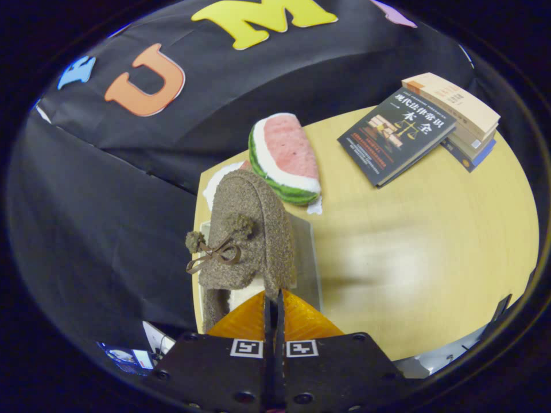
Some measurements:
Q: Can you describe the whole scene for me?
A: A gripper with orange-yellow fingertips reaches toward a brown slipper-like shoe with a bow and pom-poms on a light wooden table. A plush watermelon slice and a small stack of books are also on the table. Black cloth hangs behind it, decorated with colorful letters.
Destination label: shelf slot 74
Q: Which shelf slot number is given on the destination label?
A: Slot 74
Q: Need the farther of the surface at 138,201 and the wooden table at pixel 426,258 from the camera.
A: the surface at 138,201
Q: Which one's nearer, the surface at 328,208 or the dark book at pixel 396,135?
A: the dark book at pixel 396,135
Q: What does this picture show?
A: It shows a gripper at a light wooden table holding a brown shoe, a watermelon-slice plush and some books, with black cloth behind.
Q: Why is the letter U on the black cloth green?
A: The letter U is actually orange, not green.
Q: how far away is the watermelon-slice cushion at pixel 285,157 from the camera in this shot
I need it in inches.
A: 15.5 inches
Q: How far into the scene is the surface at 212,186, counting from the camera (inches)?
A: 20.2 inches
